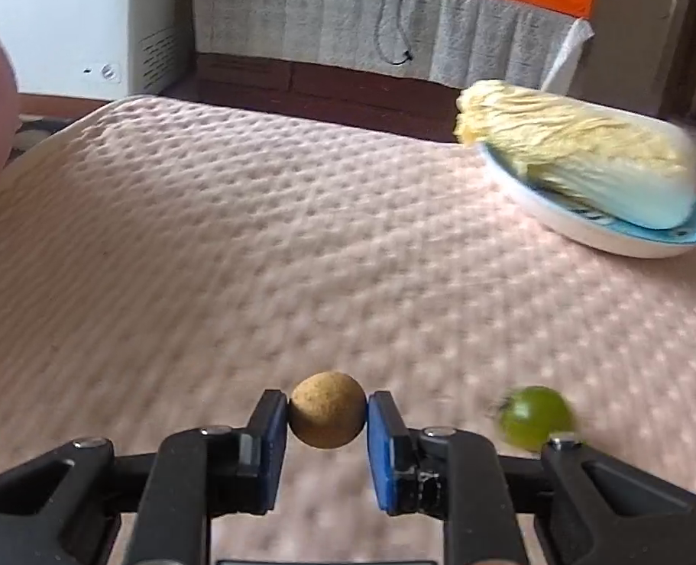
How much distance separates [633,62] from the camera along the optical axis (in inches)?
72.18

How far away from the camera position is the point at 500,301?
0.311 meters

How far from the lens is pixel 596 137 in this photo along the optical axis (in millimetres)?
378

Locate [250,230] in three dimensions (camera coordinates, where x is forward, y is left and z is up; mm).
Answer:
(336, 58, 31)

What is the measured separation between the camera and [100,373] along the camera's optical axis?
22.4 cm

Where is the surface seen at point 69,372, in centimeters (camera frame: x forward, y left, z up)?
(22.0, 11.8, -3.9)

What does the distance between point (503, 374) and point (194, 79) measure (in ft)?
6.304

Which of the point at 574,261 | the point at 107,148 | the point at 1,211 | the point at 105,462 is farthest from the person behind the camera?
the point at 107,148

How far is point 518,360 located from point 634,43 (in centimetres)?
202.7

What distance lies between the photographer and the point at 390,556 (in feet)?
0.587

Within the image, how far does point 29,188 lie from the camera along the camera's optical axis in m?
0.335

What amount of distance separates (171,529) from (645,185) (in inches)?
15.70

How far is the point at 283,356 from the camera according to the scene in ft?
0.827

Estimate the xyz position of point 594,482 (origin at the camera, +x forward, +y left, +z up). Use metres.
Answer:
(0.088, -0.043, -0.034)

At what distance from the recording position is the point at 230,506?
0.341 feet

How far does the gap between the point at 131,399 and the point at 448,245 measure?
21.5 cm

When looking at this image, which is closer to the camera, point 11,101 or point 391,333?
point 391,333

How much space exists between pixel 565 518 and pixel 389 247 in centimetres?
26.7

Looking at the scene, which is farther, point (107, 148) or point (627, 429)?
point (107, 148)

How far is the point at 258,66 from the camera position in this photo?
1.694 m

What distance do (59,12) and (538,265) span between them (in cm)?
165.0

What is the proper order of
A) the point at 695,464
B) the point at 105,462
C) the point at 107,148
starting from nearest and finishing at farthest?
the point at 105,462 → the point at 695,464 → the point at 107,148

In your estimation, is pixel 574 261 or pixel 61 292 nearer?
pixel 61 292
